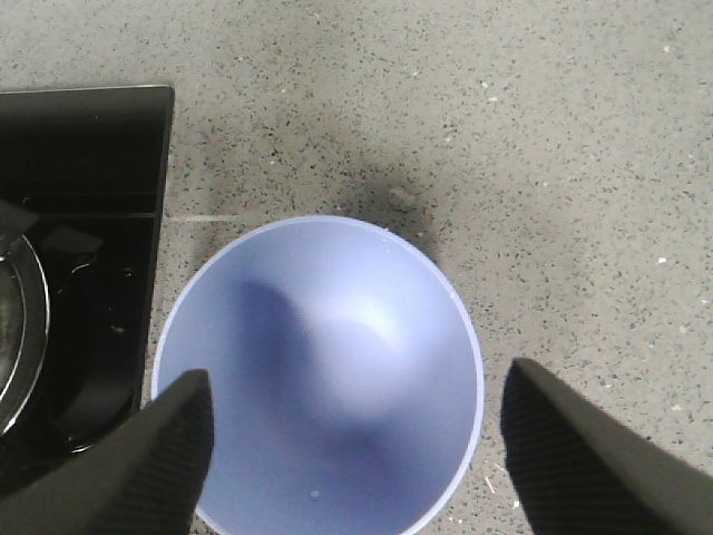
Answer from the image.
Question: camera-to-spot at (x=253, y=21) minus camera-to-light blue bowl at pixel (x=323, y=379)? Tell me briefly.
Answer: Around 69 mm deeper.

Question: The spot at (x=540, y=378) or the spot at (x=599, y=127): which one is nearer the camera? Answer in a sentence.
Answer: That's the spot at (x=540, y=378).

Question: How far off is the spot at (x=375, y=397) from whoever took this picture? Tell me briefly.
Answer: Roughly 295 mm.

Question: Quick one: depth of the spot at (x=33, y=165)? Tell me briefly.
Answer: 366 mm.

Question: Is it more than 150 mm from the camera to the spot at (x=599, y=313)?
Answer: Yes

